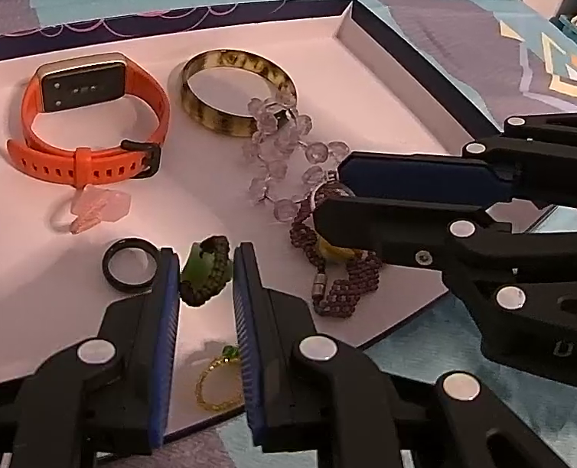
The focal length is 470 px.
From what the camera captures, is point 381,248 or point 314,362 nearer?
point 314,362

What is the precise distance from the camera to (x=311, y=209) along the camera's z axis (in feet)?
0.627

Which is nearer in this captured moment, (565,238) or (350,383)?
(350,383)

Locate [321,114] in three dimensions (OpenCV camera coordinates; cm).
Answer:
(1.8, -6.3, 24.6)

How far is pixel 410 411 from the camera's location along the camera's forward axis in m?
0.078

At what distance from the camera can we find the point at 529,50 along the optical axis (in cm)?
39.6

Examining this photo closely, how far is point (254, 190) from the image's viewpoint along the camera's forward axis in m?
0.199

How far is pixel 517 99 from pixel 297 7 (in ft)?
0.604

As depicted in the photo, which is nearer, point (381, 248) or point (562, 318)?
point (562, 318)

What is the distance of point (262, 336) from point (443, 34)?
34.3 centimetres

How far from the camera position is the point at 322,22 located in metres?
0.282

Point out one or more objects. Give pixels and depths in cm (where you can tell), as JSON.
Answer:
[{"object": "black ring", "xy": [128, 264]}, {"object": "tortoiseshell bangle", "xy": [237, 102]}, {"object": "orange smartwatch", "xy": [88, 125], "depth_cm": 19.5}, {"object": "charm", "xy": [92, 211], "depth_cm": 16.7}, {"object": "green braided ring", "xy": [204, 271]}, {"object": "clear bead bracelet", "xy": [283, 160]}]

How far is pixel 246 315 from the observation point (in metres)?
0.097

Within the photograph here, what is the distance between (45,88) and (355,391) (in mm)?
179

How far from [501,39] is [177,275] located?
0.410m

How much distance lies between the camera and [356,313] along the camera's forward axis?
0.601ft

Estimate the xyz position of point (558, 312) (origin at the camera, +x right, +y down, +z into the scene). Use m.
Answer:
(0.060, 0.020, 0.092)

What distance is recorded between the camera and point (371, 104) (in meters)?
0.265
